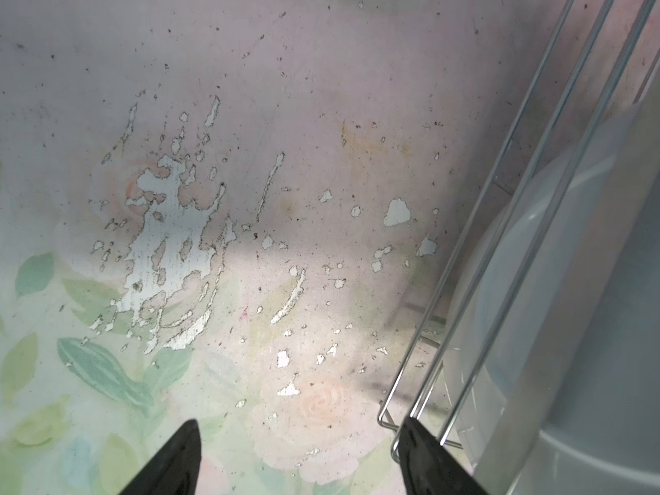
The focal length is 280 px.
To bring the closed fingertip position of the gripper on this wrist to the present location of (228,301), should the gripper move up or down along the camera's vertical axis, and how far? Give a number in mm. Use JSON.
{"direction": "up", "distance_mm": 25}

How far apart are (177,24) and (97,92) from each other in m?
0.055

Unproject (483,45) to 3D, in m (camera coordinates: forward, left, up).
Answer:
(0.215, -0.103, 0.128)

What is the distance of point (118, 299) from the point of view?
5.96 inches

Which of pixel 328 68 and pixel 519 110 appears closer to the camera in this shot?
pixel 328 68

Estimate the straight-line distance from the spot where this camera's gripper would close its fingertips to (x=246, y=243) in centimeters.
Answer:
11.3

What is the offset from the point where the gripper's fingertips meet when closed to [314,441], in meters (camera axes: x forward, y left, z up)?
(0.115, 0.001, -0.082)

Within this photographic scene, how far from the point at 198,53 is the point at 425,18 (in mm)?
145

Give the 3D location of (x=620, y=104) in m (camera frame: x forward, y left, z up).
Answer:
(0.262, -0.229, 0.105)

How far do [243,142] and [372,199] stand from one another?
92 mm

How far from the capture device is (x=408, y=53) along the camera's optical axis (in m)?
0.198

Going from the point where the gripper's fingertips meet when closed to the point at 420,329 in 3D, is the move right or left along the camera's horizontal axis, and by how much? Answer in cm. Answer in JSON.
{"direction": "right", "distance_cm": 8.2}

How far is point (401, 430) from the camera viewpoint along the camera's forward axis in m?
0.091

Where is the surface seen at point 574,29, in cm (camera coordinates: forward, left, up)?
(23.8, -17.4, 14.7)

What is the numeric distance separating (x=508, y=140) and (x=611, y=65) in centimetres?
10.3

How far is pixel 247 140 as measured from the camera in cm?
16.9

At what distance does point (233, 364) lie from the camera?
17.8 centimetres

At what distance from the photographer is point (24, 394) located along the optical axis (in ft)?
0.454

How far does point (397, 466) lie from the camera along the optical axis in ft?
0.761

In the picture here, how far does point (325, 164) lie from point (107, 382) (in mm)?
189

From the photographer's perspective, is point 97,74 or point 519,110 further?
point 519,110

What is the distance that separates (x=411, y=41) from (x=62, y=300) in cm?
26.2

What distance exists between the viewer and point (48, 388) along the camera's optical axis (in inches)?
5.61

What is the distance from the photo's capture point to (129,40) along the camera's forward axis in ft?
0.473
